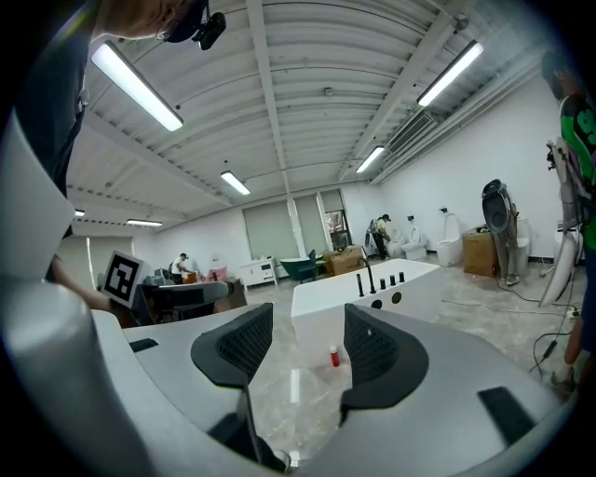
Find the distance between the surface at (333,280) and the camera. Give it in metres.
~1.63 metres
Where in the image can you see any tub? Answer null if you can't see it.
(373,297)
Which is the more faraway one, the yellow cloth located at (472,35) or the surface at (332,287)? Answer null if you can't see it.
null
